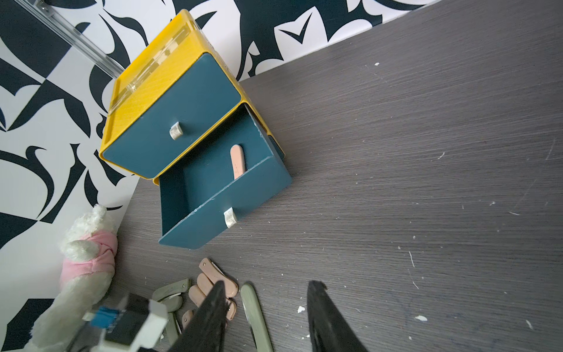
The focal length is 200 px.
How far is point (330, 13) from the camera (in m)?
0.448
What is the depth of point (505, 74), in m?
0.269
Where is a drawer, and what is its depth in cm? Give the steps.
Pixel: (202, 97)
Edge pixels: (127, 169), (225, 74)
Size in pixels = √((225 - 127)² + (169 - 74)²) = 136 px
Real size ≈ 17.9 cm
Distance = focal length · real size / size in pixels = 200 · 17.9 / 136 = 26.3 cm
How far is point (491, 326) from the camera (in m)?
0.188
